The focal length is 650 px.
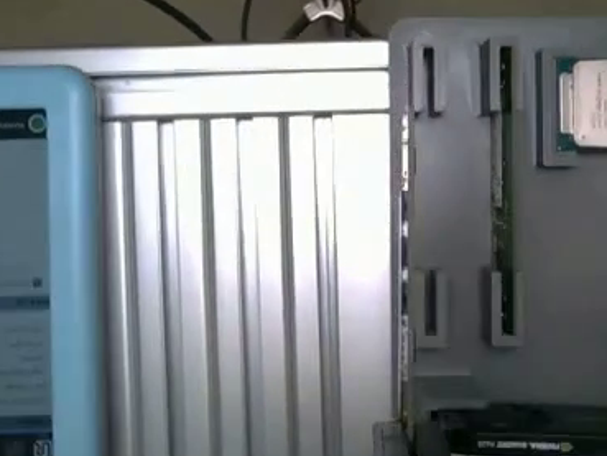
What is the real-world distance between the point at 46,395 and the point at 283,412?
0.369 feet

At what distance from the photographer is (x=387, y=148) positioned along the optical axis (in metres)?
0.328

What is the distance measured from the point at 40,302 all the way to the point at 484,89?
23.2 cm

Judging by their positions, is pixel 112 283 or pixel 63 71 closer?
pixel 63 71

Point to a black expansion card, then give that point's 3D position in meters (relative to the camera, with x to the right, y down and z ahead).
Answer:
(558, 433), at (0.101, 0.081, 0.251)

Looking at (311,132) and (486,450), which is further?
(311,132)

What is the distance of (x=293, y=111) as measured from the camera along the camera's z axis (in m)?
0.330

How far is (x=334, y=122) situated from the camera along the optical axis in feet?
1.080

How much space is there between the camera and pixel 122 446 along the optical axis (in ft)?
1.125

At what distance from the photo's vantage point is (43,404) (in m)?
0.312

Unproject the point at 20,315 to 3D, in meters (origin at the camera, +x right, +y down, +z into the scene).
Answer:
(-0.130, 0.040, 0.311)

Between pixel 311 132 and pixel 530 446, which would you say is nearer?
pixel 530 446

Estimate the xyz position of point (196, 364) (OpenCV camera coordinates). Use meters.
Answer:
(-0.054, 0.069, 0.339)

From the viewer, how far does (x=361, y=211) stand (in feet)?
1.085

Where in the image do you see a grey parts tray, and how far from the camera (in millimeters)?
(571,272), 318 millimeters

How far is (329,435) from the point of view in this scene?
0.336 m

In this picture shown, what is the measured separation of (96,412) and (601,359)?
248 millimetres

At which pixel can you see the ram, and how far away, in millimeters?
(502, 181), 315 millimeters

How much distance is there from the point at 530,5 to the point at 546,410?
3.365ft

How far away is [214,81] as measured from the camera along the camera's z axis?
33.2 cm
